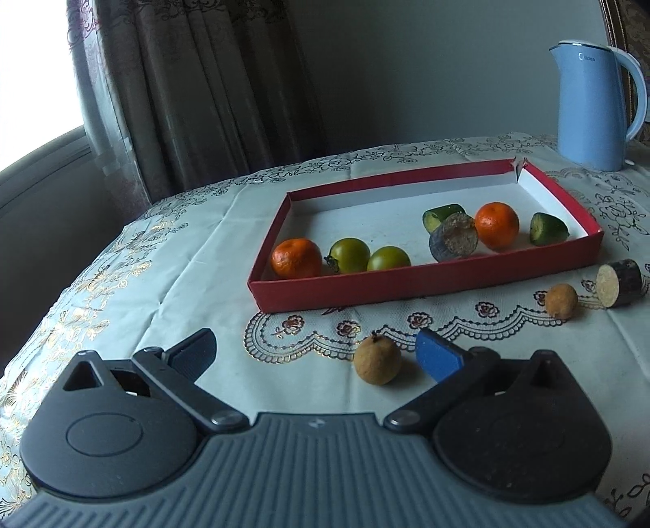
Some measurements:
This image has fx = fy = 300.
Q1. A puck slides from the dark sugarcane chunk horizontally toward the right border of the image. Will it go over the image's central vertical line?
A) yes B) no
A1. B

Q2. One statement says the red tray near (426, 282) is right of the image centre; another says it is left. Which should be accepted, the second or the first?
A) the second B) the first
A2. B

Q3. Is the red tray near (426, 282)'s pixel x-coordinate less than half the image width?
A) yes B) no
A3. B

Q4. If a crop mistakenly cut the dark sugarcane chunk out of the photo, which half was kept, right or left?
A) left B) right
A4. A

